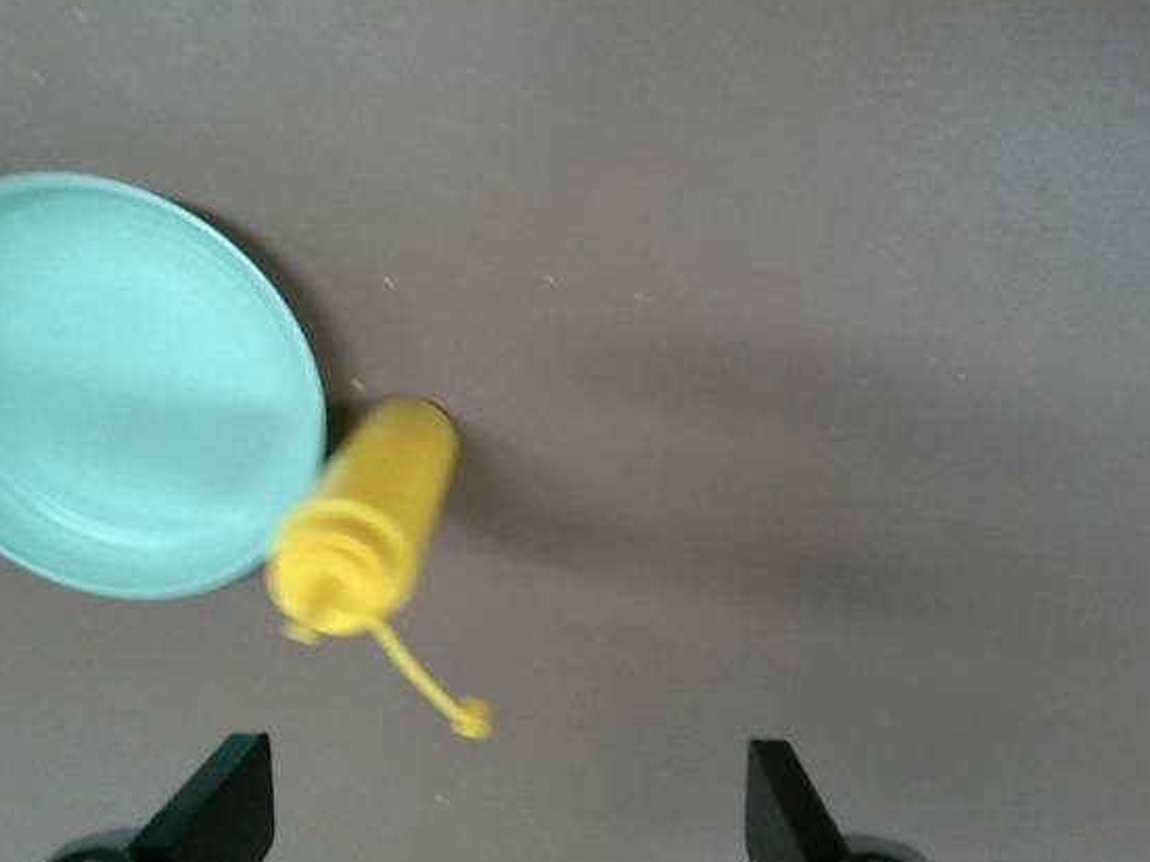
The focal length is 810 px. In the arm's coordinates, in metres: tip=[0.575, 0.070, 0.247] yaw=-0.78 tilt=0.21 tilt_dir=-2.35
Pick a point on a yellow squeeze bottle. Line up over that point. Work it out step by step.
Yellow squeeze bottle: at (350, 547)
Going straight down, the gripper lands at: (543, 419)
Gap right in the picture ≈ -0.059 m
Gap up in the picture ≈ 0.000 m
Picture right, in the arm's axes = (cos(yaw), sin(yaw)) = (cos(-0.78), sin(-0.78)) = (0.711, -0.703)
Picture up, in the arm's axes = (-sin(yaw), cos(yaw)) = (0.703, 0.711)
Move = gap right · picture right + gap up · picture up = -0.059 · (0.711, -0.703) + 0.000 · (0.703, 0.711) = (-0.042, 0.041) m
Target = tip + move = (0.575, 0.070) + (-0.042, 0.041) = (0.533, 0.111) m
Length of the move = √((-0.042)² + 0.041²) = 0.059 m
Already lined up (within 0.02 m)? 0.059 ≥ 0.02, so no
